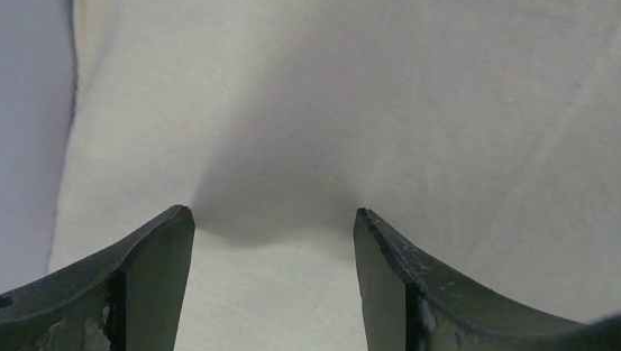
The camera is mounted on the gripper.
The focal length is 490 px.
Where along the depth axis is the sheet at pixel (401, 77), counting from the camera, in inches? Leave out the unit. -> 5.5
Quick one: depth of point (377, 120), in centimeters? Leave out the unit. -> 14.6
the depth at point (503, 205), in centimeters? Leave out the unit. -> 13.9
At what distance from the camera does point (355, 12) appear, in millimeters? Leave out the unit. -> 141
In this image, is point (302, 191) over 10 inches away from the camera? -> nope
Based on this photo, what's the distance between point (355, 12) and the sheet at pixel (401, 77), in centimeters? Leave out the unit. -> 2.4
